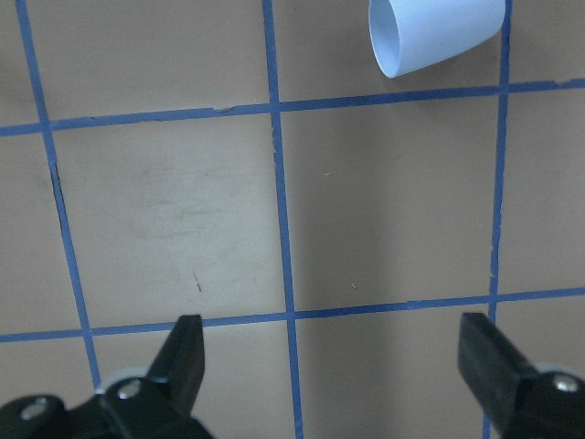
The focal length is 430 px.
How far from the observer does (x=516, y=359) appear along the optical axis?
0.111 metres

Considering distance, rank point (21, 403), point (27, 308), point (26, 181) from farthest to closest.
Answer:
1. point (27, 308)
2. point (26, 181)
3. point (21, 403)

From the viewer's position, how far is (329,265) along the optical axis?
0.487 meters

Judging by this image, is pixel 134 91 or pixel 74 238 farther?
pixel 74 238

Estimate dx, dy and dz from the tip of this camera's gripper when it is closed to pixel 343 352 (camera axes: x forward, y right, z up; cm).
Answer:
(35.7, 4.1, -12.3)

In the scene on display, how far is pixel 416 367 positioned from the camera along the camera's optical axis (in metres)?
0.524

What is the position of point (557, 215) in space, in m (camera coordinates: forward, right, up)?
(0.482, 0.290, 0.003)

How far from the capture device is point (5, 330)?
0.495 metres

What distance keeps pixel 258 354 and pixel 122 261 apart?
0.191 metres

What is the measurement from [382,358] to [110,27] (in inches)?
18.48

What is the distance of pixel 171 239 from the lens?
0.474 m

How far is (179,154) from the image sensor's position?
17.74 inches

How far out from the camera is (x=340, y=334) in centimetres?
50.9

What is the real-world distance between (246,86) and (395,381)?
15.32 inches

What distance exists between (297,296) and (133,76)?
0.293m

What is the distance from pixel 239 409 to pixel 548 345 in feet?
1.274

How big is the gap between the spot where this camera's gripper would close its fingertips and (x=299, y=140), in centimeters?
31.6

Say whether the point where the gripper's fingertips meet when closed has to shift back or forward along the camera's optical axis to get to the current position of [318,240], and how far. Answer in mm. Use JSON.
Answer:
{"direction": "forward", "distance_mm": 320}

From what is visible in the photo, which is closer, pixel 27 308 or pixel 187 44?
pixel 187 44

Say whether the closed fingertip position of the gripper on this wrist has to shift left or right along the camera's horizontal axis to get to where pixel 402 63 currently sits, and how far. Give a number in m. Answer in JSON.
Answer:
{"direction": "right", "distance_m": 0.078}

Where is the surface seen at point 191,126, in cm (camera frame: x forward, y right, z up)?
(44.4, -11.3, 9.5)

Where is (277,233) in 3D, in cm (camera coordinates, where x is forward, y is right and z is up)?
(47.6, -2.5, -1.7)

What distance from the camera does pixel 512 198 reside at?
47.5 cm

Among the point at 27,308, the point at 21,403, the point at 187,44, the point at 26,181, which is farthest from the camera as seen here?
the point at 27,308

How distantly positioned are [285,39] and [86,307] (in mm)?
369

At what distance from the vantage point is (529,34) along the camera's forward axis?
1.421ft

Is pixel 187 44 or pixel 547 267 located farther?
pixel 547 267
